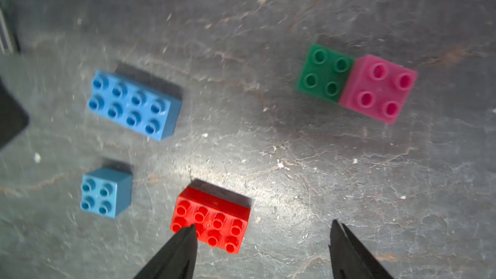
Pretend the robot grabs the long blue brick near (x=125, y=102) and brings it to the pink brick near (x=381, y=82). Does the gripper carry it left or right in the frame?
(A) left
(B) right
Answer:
(B) right
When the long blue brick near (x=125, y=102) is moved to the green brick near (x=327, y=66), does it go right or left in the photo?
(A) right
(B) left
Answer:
(A) right
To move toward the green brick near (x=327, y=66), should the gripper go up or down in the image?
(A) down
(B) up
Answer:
(B) up
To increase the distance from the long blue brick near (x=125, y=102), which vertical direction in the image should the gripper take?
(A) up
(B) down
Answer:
(B) down
